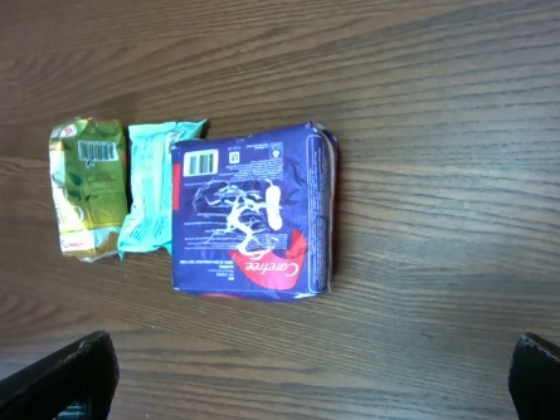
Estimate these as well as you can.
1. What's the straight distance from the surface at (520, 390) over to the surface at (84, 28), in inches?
21.0in.
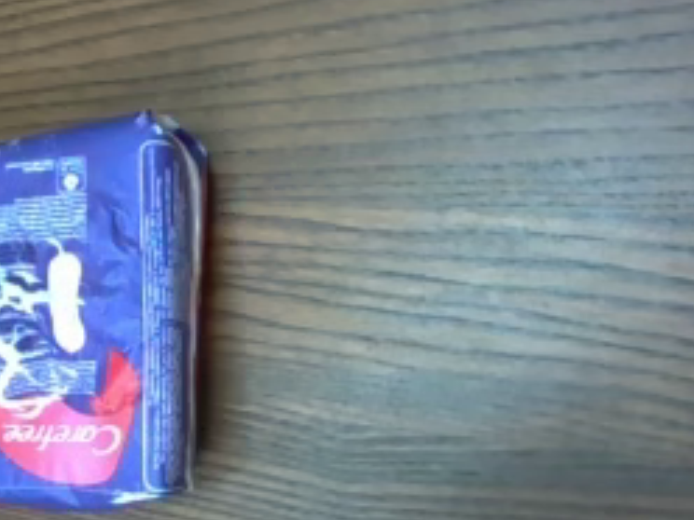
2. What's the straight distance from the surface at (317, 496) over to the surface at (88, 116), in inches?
6.5in.
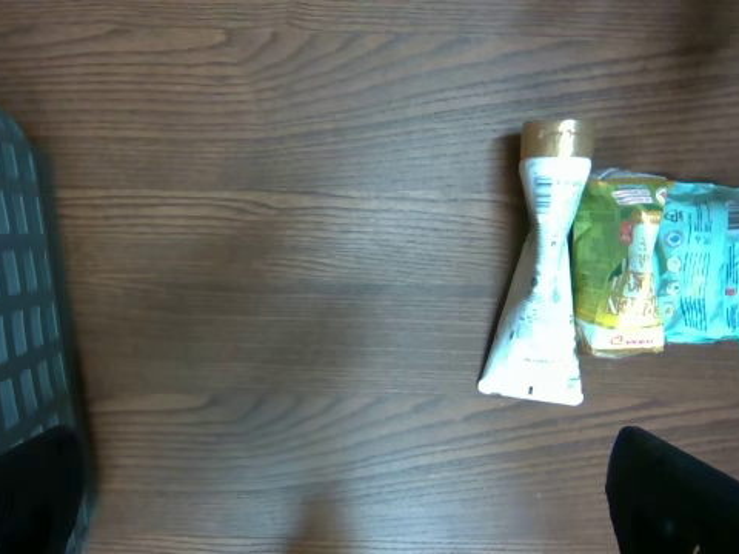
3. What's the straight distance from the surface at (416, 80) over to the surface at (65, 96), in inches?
10.8in.
